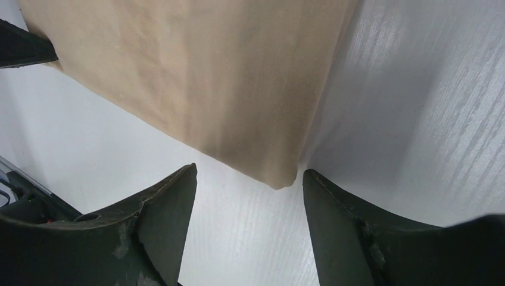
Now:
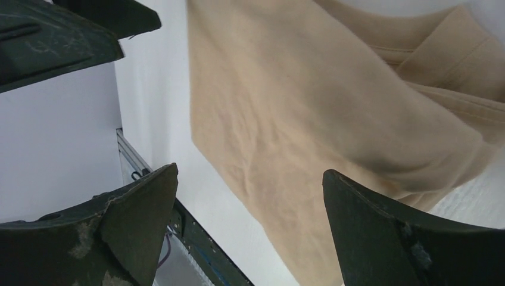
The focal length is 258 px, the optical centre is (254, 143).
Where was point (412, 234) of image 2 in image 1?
on the gripper
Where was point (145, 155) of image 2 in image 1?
[6, 152]
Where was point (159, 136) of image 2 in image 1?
[12, 115]
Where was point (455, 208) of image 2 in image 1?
[466, 81]
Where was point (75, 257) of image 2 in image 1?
on the gripper
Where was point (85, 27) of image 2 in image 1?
out of view
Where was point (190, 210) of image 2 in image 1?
[82, 210]
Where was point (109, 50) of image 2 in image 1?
moved
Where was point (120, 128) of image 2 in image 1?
out of view
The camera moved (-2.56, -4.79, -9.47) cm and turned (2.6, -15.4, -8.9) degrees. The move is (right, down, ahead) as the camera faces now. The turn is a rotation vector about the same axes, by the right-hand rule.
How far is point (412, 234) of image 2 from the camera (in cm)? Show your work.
Match in image 1: it moves with the camera, so can't triangulate
Estimated depth ≈ 6.6 cm
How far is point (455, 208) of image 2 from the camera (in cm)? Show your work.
Match in image 1: (466, 81)
Lens distortion: small
With the camera's turn undone = (466, 81) rotated by (-2.6, 15.4, 8.9) degrees = (627, 125)
Parallax in x = 627 - 455 = 172 px
Pixels from centre = 627 - 254 = 373 px
Depth = (focal length · move right - pixels from centre · move ahead) / parallax = (258 · (-2.56) - 373 · (-9.47)) / 172 = (-660.48 - (-3532.31)) / 172 = 2871.83 / 172 = 16.7 cm
